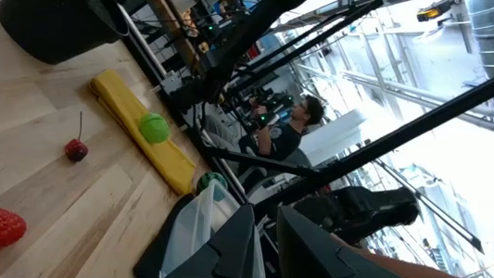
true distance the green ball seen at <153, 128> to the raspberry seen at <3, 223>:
0.310 m.
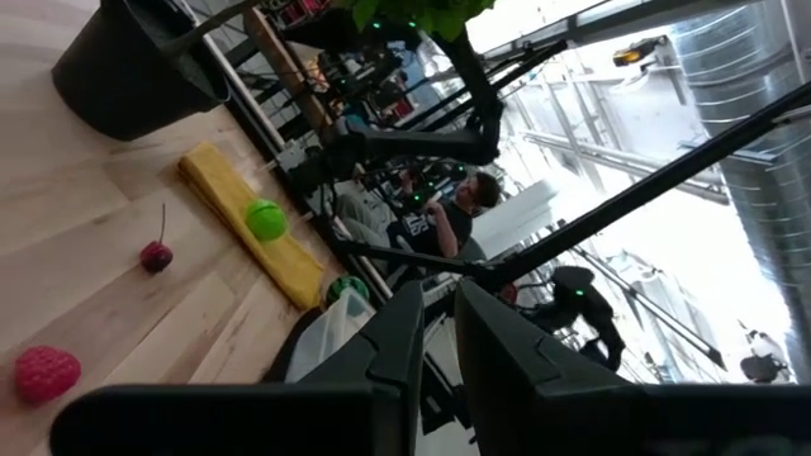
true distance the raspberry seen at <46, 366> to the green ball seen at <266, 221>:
0.310 m.
